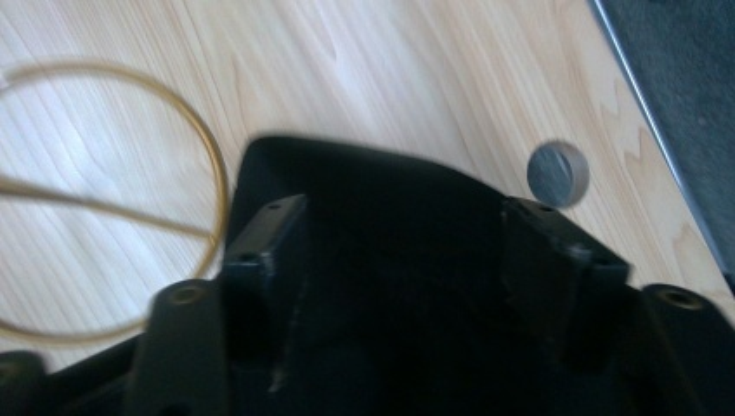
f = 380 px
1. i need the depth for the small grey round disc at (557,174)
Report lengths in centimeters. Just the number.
27.2
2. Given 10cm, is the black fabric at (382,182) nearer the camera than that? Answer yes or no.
no
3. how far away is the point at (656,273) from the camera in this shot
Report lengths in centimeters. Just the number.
28.0
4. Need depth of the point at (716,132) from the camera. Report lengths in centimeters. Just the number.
101.2
